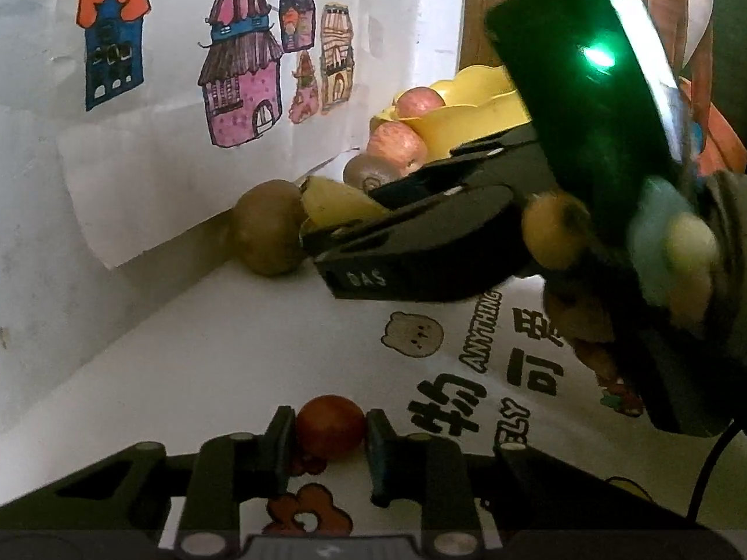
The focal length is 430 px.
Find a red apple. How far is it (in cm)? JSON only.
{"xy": [330, 421], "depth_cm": 14.4}
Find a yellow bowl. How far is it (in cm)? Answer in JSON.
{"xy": [472, 89], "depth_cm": 50.8}
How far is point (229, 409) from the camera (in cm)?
17.9
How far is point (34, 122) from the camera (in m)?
0.131
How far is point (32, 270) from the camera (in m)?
0.154
